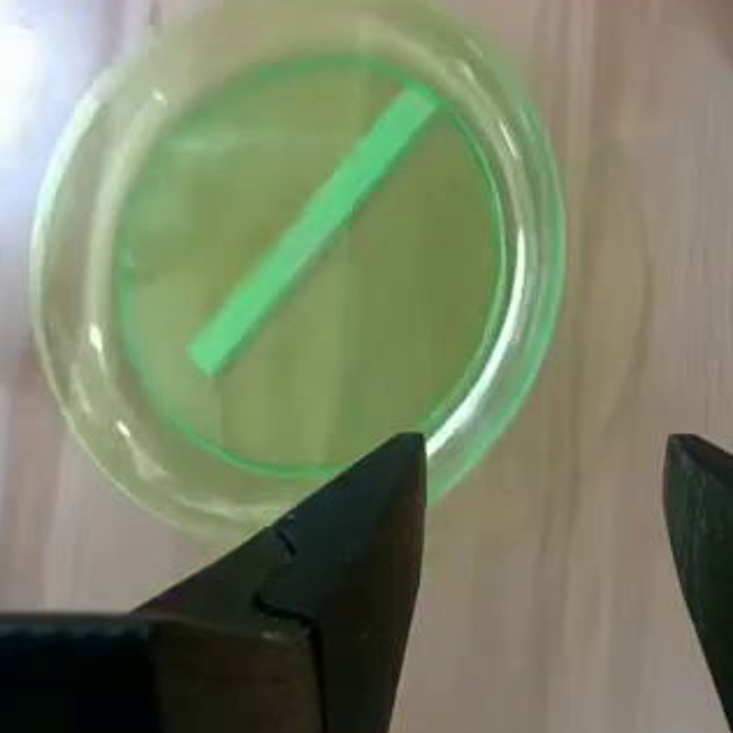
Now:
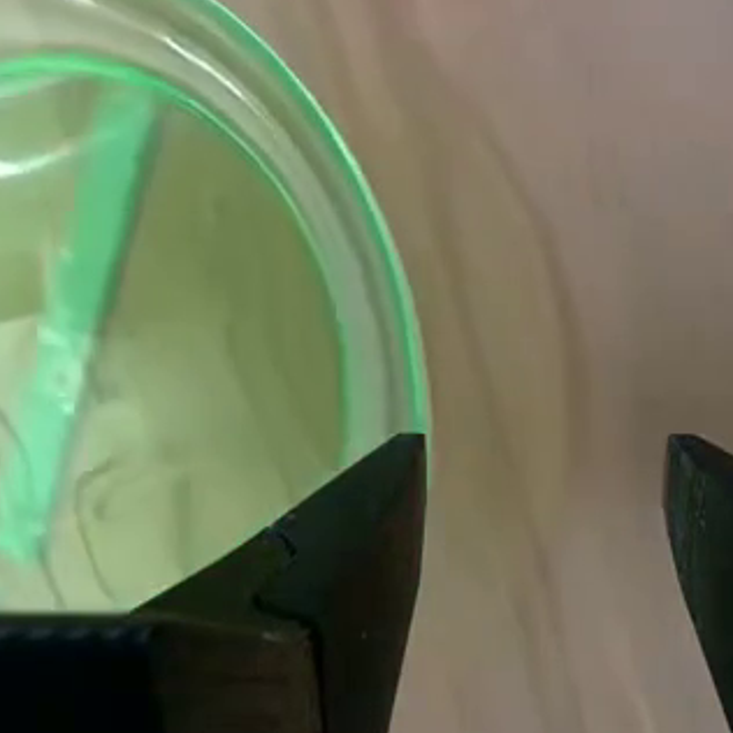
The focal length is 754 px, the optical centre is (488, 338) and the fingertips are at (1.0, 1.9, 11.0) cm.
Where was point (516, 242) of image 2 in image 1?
[630, 288]
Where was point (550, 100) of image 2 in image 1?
[682, 201]
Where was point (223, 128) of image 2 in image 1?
[473, 141]
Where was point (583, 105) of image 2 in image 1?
[700, 210]
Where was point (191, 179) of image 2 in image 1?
[438, 164]
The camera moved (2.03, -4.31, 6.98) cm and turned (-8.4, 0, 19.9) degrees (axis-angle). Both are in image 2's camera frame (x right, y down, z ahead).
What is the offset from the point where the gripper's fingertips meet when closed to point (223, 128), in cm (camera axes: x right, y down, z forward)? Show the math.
In image 1: (473, 141)
Lens distortion: small
With the camera's turn undone = (473, 141) rotated by (8.4, 0, -19.9) degrees = (383, 38)
Shift in x = 383 − 223 = 160 px
Pixels from centre = 383 − 488 = -105 px
Depth = (focal length × move right − pixels from centre × move ahead) / shift = (754 × 2.03 − (-105) × 6.98) / 160 = (1530.62 − (-732.9)) / 160 = 2263.52 / 160 = 14.1 cm
Right of the camera = (x − centre x) × depth / focal length = (223 − 488) × 14.1 / 754 = -5.0 cm
Down from the camera = (y − centre y) × depth / focal length = (128 − 338) × 14.1 / 754 = -3.9 cm
From the fingertips = (right, down, depth) − fingertips = (-5.0, -3.9, 14.1) − (1.0, 1.9, 11.0) = (-6.0, -5.8, 3.1) cm
Would closing now pinch that exact spot? no
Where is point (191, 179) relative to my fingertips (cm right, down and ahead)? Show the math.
In image 1: (438, 164)
Lens distortion: small
With the camera's turn undone = (438, 164) rotated by (8.4, 0, -19.9) degrees = (358, 74)
Shift in x = 358 − 191 = 167 px
Pixels from centre = 358 − 488 = -130 px
Depth = (focal length × move right − pixels from centre × move ahead) / shift = (754 × 2.03 − (-130) × 6.98) / 167 = (1530.62 − (-907.4)) / 167 = 2438.02 / 167 = 14.6 cm
Right of the camera = (x − centre x) × depth / focal length = (191 − 488) × 14.6 / 754 = -5.8 cm
Down from the camera = (y − centre y) × depth / focal length = (179 − 338) × 14.6 / 754 = -3.1 cm
From the fingertips = (right, down, depth) − fingertips = (-5.8, -3.1, 14.6) − (1.0, 1.9, 11.0) = (-6.8, -5.0, 3.6) cm
Would closing now pinch that exact spot? no
